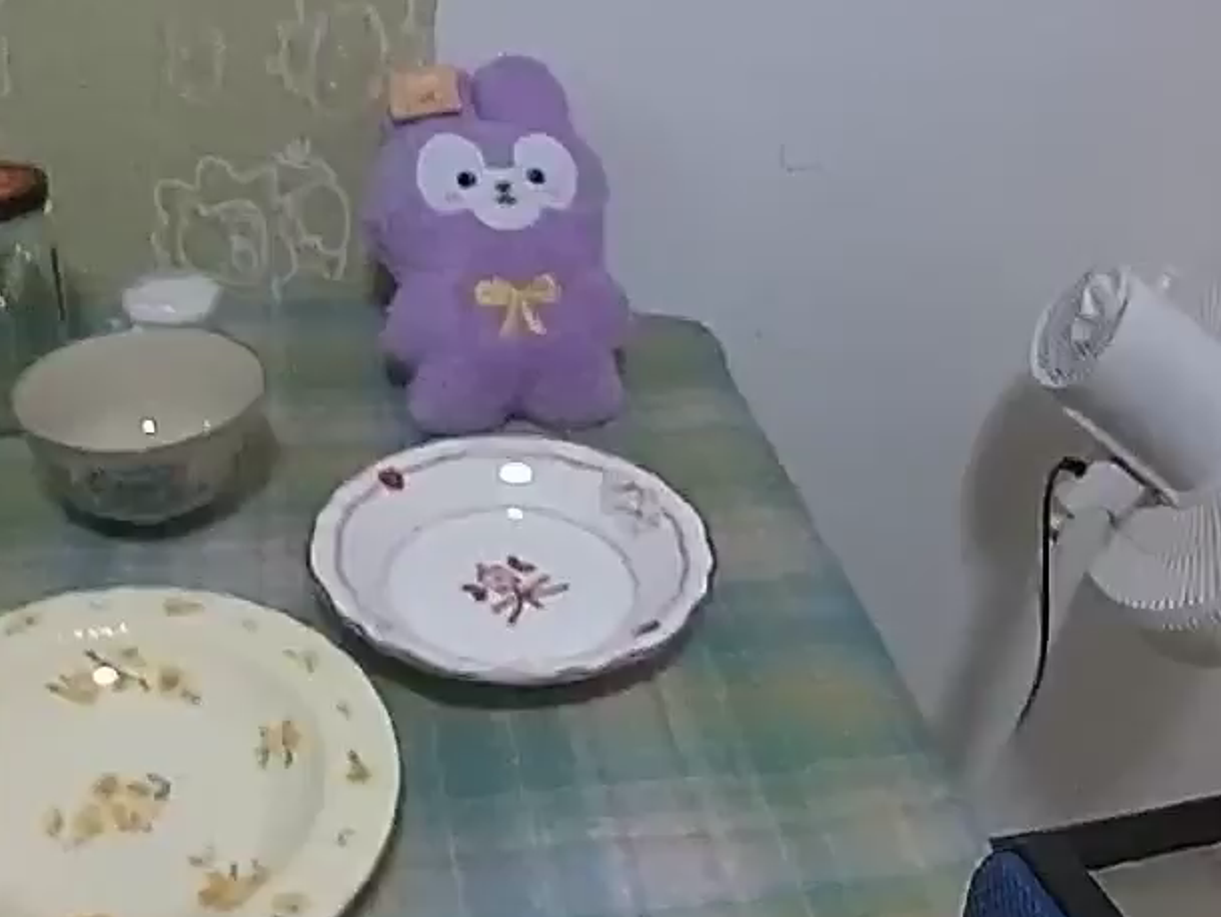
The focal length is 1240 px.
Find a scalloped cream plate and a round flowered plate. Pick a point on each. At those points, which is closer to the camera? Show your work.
Scalloped cream plate: pixel (153, 795), depth ~ 44.0 cm
Round flowered plate: pixel (485, 559), depth ~ 56.8 cm
Depths: 44.0 < 56.8
Answer: scalloped cream plate
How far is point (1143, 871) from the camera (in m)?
1.26
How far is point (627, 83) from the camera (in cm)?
73.4
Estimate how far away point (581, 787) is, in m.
0.46
